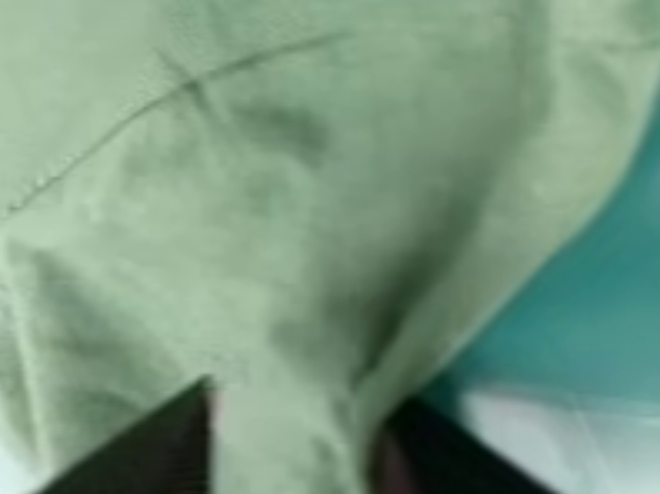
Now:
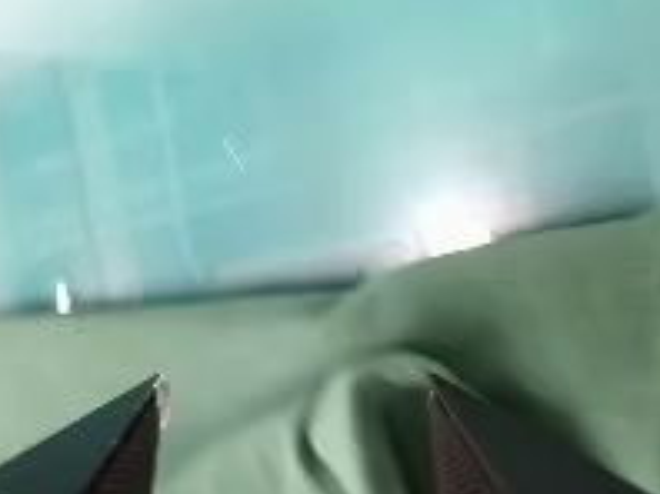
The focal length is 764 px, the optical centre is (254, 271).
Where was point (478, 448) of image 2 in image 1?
on the gripper
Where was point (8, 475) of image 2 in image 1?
on the gripper
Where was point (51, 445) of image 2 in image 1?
on the gripper
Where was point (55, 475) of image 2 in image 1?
on the gripper
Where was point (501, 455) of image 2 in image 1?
on the gripper
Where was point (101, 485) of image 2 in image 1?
on the gripper
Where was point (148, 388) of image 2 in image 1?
on the gripper
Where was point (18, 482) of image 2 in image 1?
on the gripper
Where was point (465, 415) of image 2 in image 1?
on the gripper
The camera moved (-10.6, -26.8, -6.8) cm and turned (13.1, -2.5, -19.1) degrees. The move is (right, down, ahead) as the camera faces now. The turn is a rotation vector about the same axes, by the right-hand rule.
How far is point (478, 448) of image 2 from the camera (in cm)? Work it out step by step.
Same point in image 1: it moves with the camera, so can't triangulate
Depth by eye ≈ 15.5 cm
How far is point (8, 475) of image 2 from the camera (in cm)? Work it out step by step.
Same point in image 1: it moves with the camera, so can't triangulate
Depth by eye ≈ 13.9 cm
